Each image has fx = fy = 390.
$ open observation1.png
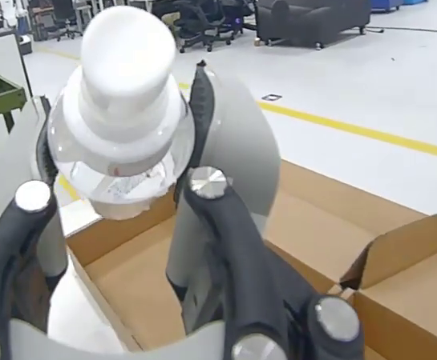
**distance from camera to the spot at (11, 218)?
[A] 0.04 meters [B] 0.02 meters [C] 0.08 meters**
[C]

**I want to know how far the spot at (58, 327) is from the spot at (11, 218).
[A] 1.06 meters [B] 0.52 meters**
[B]

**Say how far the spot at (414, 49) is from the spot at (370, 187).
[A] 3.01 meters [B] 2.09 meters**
[B]

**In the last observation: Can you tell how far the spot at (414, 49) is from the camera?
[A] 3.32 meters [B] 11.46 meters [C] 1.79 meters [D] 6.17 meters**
[A]

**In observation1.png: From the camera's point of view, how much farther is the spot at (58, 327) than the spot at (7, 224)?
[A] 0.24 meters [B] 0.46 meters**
[B]

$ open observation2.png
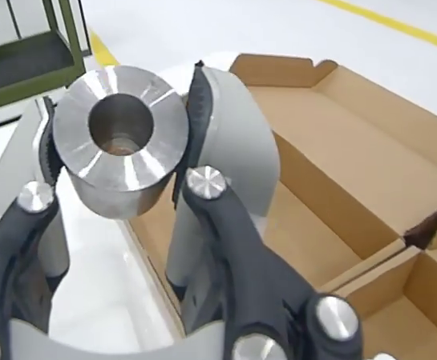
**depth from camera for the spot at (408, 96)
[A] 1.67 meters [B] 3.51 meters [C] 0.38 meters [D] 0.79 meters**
[A]

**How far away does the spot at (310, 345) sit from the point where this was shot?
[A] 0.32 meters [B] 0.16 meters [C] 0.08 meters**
[C]

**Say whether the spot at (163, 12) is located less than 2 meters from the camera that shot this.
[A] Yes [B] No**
[B]

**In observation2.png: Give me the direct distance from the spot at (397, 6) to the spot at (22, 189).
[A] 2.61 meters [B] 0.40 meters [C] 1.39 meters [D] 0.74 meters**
[A]

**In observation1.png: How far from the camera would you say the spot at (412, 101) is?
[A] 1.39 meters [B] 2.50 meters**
[B]

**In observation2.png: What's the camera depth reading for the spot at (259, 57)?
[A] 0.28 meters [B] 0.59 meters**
[B]

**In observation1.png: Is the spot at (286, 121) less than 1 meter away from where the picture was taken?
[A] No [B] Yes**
[A]

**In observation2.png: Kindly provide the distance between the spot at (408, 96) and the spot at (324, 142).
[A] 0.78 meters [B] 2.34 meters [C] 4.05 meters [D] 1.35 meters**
[D]

